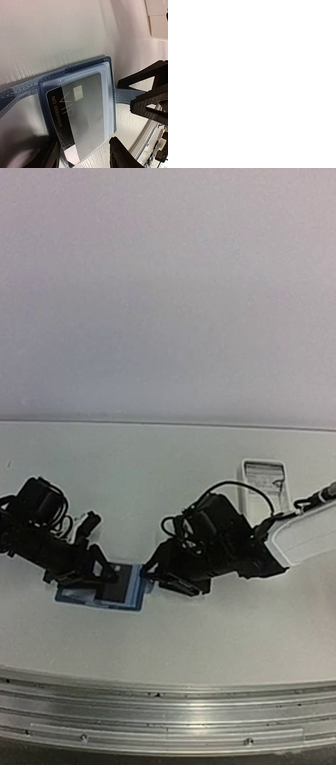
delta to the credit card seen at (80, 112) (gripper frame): Left by 0.003 meters, up by 0.020 meters, forward by 0.019 meters
